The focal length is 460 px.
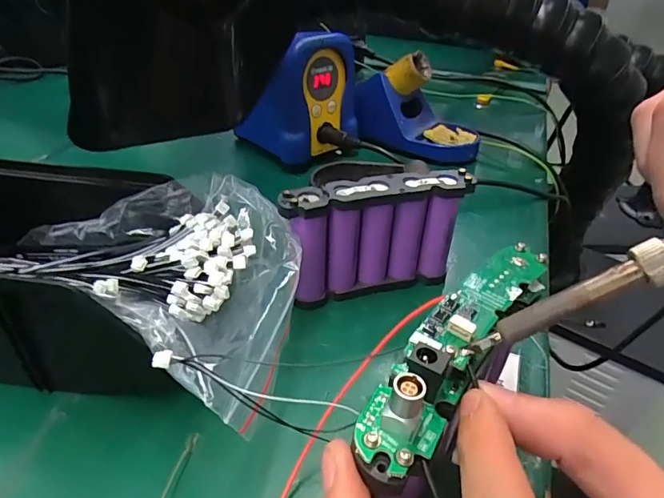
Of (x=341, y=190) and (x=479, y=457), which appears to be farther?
(x=341, y=190)

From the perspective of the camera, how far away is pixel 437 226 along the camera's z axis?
29.3 cm

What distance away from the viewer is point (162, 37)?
288 millimetres

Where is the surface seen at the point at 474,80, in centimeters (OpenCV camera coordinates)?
(22.3, -26.4, 72.3)

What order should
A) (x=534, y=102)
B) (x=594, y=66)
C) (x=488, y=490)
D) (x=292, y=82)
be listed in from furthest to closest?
(x=534, y=102), (x=594, y=66), (x=292, y=82), (x=488, y=490)

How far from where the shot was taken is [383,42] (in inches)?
29.58

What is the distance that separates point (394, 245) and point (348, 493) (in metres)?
0.18

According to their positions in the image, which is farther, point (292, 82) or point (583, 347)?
point (583, 347)

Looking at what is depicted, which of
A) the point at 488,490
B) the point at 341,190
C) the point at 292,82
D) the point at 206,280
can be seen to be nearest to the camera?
the point at 488,490

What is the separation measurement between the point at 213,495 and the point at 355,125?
1.220 ft

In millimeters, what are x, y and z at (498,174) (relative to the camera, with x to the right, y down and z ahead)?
(176, -79, 489)

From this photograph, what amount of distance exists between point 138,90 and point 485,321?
256 millimetres

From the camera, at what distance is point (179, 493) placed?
19.4cm

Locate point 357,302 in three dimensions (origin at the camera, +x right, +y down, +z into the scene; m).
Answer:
(0.016, 0.034, 0.296)

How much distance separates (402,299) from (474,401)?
16.2 centimetres

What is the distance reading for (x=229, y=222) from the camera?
25.3 cm

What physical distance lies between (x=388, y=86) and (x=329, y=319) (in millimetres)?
301

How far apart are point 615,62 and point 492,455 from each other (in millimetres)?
544

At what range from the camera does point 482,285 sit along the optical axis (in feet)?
0.57

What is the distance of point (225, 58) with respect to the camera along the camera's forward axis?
0.30 meters

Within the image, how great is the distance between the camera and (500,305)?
16.7 cm

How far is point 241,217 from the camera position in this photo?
265 millimetres

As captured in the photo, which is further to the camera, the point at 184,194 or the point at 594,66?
the point at 594,66
